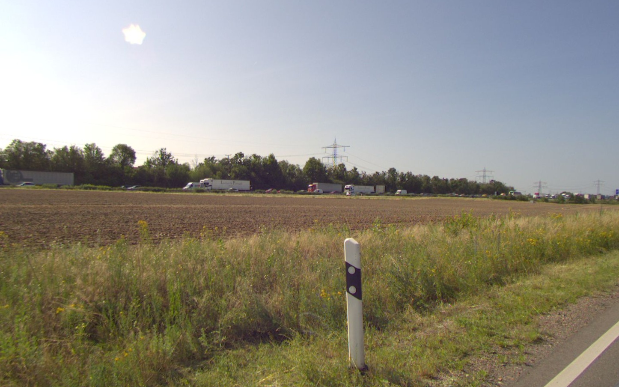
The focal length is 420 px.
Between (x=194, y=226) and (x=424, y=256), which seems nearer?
(x=424, y=256)

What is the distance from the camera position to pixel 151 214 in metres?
16.2

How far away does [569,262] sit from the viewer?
35.2ft

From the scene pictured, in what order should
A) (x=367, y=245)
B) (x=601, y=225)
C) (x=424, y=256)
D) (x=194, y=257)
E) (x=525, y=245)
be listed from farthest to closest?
(x=601, y=225), (x=525, y=245), (x=367, y=245), (x=424, y=256), (x=194, y=257)

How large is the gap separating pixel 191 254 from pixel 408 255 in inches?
156

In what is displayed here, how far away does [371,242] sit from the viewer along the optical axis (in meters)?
8.75

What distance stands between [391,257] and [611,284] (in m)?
3.72

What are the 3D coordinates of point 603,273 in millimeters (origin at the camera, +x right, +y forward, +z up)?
(5744, 8966, -1516)

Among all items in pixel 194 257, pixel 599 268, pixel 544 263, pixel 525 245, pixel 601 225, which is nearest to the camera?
pixel 194 257

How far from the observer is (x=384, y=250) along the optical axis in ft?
29.0

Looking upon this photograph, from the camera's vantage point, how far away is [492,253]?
29.6 ft

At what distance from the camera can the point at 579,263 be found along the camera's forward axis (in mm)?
10351

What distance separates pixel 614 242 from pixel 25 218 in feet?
63.3

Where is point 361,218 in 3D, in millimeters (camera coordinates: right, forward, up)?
(2254, 19254, -1072)

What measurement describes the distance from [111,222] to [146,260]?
295 inches

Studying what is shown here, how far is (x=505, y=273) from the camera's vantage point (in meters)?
8.70

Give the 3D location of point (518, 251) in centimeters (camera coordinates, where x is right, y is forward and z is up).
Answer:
(473, 1021, -126)

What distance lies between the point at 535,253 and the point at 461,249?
10.3 ft

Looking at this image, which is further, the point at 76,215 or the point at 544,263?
the point at 76,215

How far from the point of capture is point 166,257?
6173mm

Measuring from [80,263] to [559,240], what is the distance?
469 inches

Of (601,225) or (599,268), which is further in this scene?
(601,225)

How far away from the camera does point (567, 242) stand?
41.4 feet
